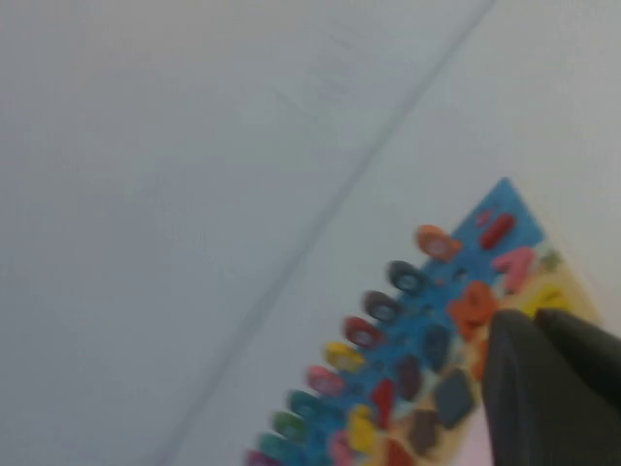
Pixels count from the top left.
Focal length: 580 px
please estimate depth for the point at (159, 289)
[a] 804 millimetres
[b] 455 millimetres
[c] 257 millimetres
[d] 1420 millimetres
[a]
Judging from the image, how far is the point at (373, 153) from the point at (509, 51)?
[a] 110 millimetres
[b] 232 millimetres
[b]
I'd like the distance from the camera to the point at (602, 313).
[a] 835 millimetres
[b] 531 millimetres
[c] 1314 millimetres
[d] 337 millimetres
[d]
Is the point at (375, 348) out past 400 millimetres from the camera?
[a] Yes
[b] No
[a]
